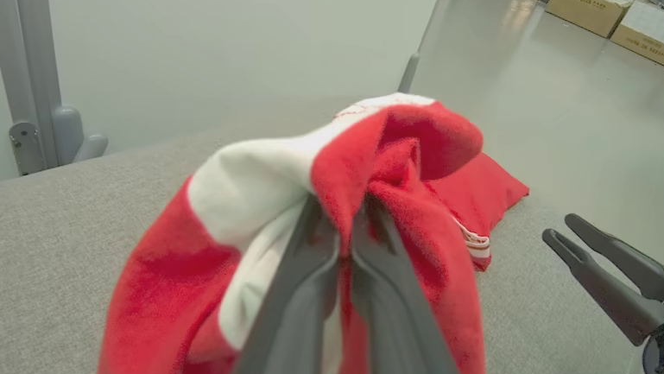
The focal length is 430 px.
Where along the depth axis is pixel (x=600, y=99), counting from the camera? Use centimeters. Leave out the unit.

226.6

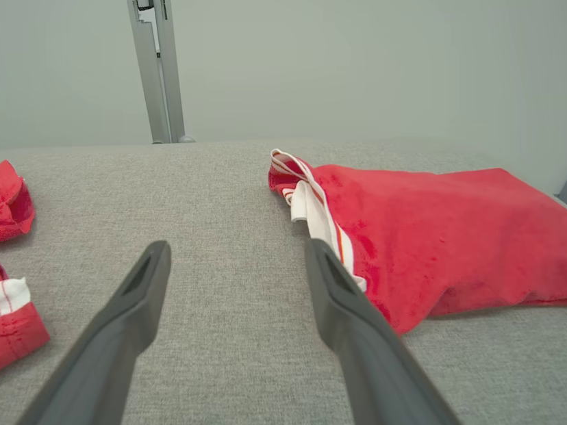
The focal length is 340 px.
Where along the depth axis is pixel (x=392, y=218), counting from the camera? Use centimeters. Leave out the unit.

22.8

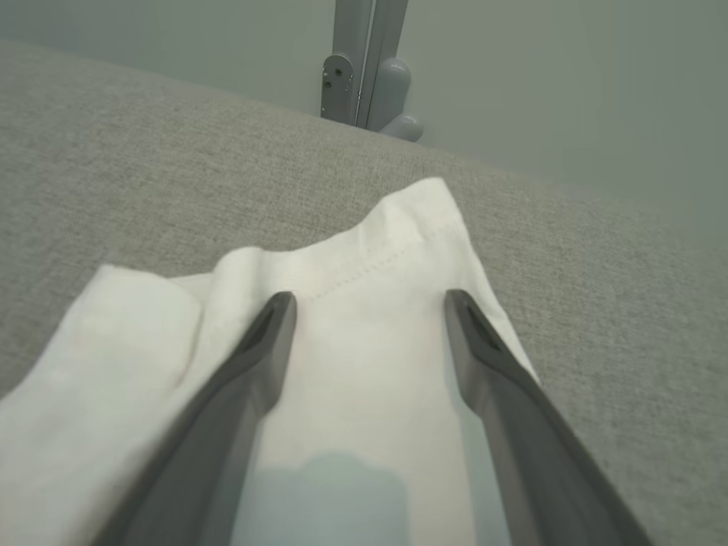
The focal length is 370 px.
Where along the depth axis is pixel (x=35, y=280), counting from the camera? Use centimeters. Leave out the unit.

10.2

